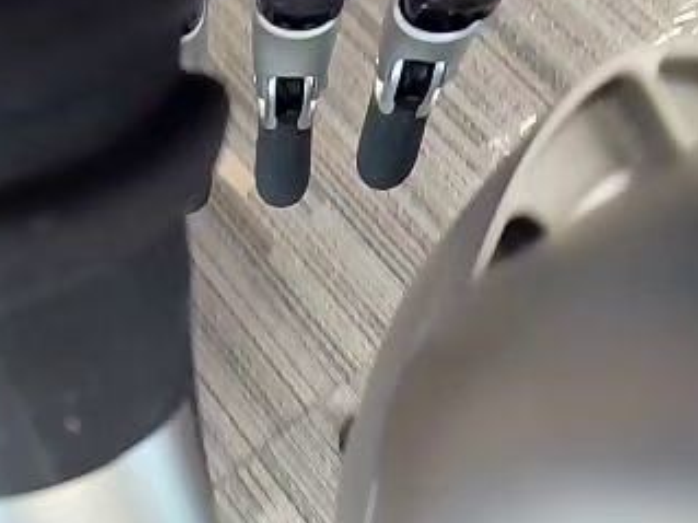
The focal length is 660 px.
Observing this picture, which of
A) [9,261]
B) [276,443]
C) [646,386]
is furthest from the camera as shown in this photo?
[276,443]

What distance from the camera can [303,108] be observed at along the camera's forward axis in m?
0.197

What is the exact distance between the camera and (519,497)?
10.1cm

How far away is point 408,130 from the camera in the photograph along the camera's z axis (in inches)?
7.94

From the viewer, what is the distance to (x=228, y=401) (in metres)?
0.589

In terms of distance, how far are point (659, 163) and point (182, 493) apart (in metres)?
0.111

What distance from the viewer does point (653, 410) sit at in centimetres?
9.3

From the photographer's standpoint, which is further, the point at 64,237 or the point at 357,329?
the point at 357,329

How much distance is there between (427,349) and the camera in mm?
134

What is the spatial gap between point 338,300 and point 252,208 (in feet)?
0.388

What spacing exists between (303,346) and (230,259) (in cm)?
10.7

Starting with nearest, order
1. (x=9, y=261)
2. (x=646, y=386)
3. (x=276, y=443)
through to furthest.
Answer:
(x=9, y=261) < (x=646, y=386) < (x=276, y=443)

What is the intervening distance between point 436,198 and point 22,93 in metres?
0.568

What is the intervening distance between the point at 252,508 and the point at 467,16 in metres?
0.510

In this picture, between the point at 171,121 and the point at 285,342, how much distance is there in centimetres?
55.0

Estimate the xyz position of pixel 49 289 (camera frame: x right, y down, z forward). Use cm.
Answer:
(-2.0, 0.2, 4.3)

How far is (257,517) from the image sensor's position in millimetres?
566

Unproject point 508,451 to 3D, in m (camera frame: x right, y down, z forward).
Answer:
(0.023, 0.029, 0.105)

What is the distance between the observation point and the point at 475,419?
11.3cm

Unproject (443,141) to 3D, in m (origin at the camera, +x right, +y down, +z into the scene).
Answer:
(0.074, -0.099, 0.607)

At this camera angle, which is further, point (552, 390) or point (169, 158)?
point (552, 390)

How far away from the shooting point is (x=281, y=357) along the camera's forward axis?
1.937 ft

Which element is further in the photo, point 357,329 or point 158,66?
point 357,329
